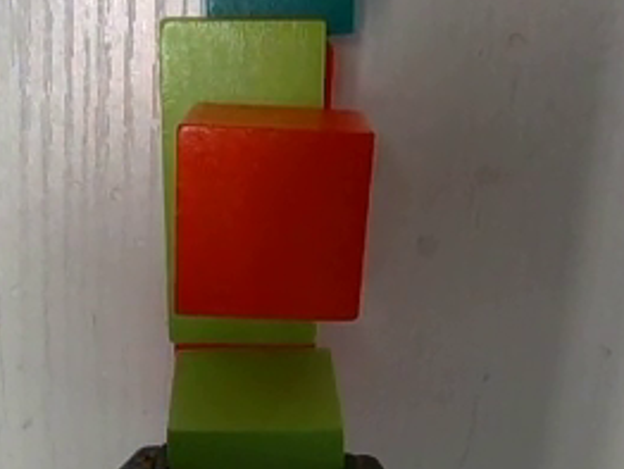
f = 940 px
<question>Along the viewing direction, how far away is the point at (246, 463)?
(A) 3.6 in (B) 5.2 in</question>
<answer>B</answer>
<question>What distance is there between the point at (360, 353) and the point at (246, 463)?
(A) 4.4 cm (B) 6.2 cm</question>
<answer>B</answer>
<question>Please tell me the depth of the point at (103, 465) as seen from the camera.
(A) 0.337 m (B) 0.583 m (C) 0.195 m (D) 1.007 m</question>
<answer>C</answer>
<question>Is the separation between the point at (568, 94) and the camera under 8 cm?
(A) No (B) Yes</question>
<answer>A</answer>
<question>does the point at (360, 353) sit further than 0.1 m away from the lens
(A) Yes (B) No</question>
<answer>A</answer>
